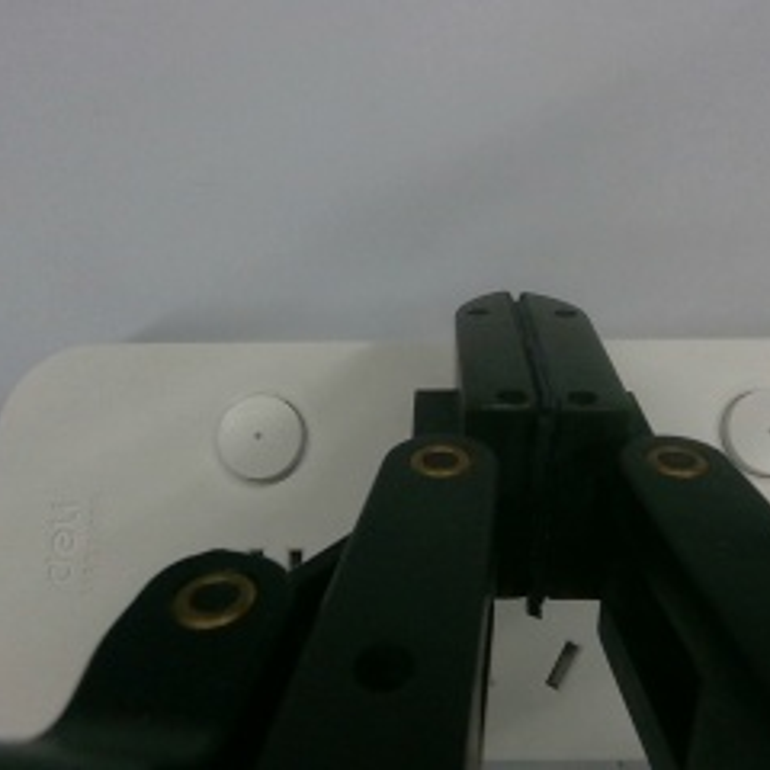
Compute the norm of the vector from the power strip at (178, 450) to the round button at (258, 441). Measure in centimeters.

approx. 1.4 centimeters

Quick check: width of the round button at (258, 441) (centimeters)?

approx. 1.4 centimeters

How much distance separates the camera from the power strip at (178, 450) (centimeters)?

approx. 11.7 centimeters

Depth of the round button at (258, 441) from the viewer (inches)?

approx. 4.6 inches

